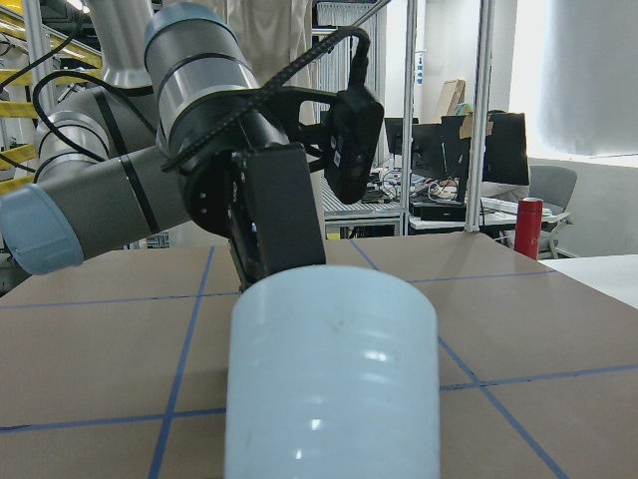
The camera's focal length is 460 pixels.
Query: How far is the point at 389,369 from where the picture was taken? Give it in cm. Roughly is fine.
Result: 15
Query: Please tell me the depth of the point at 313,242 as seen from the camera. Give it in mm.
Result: 225
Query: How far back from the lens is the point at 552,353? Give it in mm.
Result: 682
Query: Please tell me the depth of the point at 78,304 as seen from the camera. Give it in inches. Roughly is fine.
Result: 35
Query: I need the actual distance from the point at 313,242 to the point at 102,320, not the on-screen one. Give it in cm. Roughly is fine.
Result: 73
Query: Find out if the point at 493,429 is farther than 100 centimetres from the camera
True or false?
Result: False
